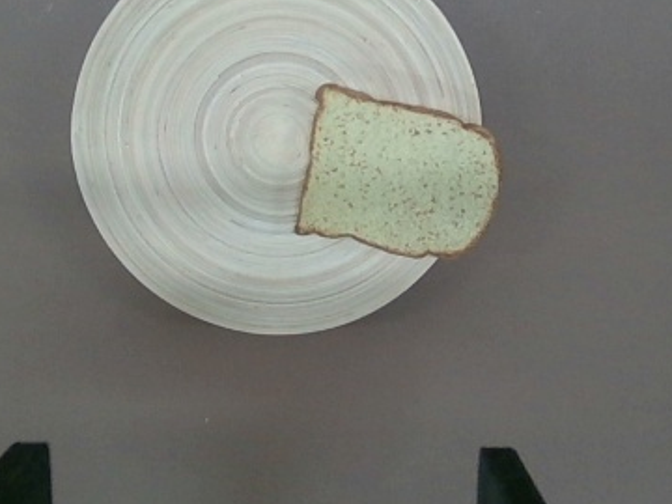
- the bread seen at 402,180 left/right of gripper: right
- the plate seen at 210,58 distance (gripper tips): 412 mm
- the bread seen at 402,180 observed depth: 532 mm
- Up/down (gripper camera) from the tool axis to the bread seen at 402,180: up
